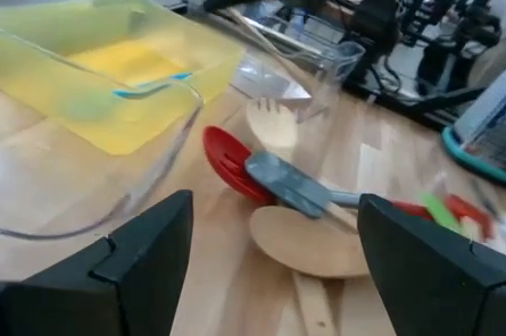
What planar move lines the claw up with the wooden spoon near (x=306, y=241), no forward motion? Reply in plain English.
Shift it 41 millimetres right and 116 millimetres down.
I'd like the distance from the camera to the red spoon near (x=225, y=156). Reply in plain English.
The red spoon near (x=225, y=156) sits about 347 millimetres away.
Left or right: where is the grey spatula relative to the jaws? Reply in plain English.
Right!
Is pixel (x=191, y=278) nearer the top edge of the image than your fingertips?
No.
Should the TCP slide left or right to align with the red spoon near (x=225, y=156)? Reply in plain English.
The answer is left.
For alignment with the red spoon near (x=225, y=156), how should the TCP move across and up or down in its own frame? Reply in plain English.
The sideways and vertical offset from the gripper's axis to the red spoon near (x=225, y=156) is 27 millimetres left and 68 millimetres down.
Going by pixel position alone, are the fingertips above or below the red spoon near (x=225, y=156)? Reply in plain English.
The fingertips appear below the red spoon near (x=225, y=156) in the photo.
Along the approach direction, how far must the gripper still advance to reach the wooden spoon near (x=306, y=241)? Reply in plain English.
That'd be 160 millimetres.
